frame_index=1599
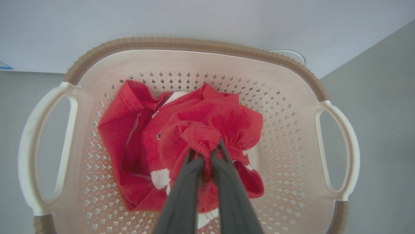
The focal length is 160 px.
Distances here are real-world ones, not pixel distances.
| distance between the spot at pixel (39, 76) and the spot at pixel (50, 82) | 0.02 m |
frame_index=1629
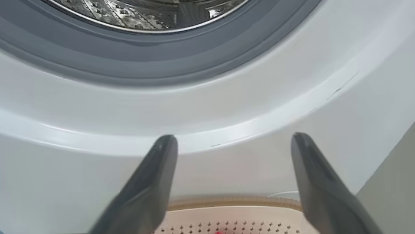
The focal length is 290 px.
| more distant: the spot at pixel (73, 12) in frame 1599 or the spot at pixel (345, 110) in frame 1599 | the spot at pixel (345, 110) in frame 1599 |
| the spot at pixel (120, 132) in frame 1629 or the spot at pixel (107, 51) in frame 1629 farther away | the spot at pixel (120, 132) in frame 1629 |
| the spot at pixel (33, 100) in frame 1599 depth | 0.26 m |
